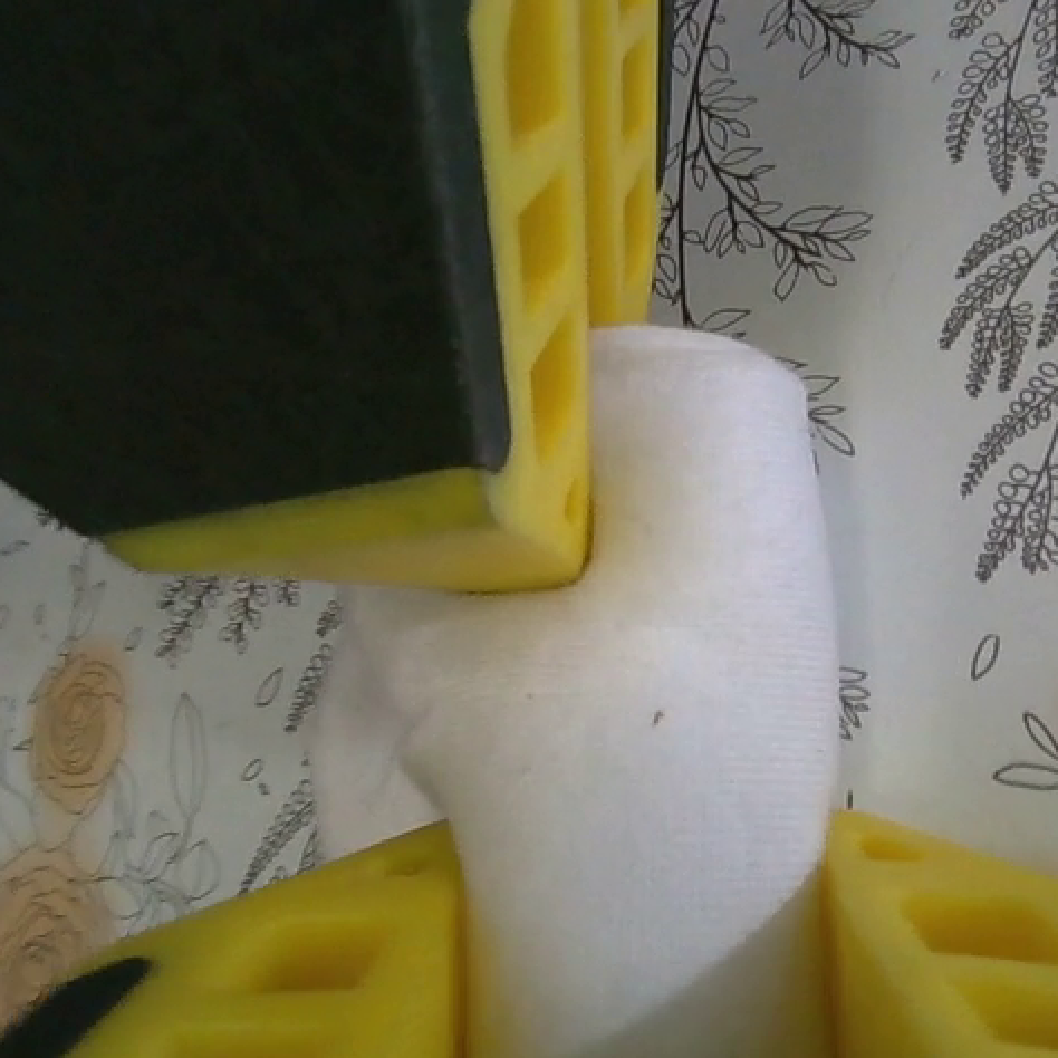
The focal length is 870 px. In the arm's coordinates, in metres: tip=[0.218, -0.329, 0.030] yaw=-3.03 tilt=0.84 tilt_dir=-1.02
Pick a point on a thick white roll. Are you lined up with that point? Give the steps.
Thick white roll: pixel (666, 670)
Spot straight below the gripper: (644, 855)
Offset right in the image ≈ 0.011 m
Offset up in the image ≈ 0.017 m
Image right, in the arm's axes = (cos(yaw), sin(yaw)) = (cos(-3.03), sin(-3.03)) = (-0.994, -0.111)
Image up, in the arm's axes = (-sin(yaw), cos(yaw)) = (0.111, -0.994)
Move = offset right × image right + offset up × image up = 0.011 × (-0.994, -0.111) + 0.017 × (0.111, -0.994) = (-0.009, -0.018) m
Target = tip + move = (0.218, -0.329) + (-0.009, -0.018) = (0.209, -0.347) m
Length of the move = √((-0.009)² + (-0.018)²) = 0.02012 m
Lined up (within 0.02 m)? 0.02012 ≥ 0.02, so no
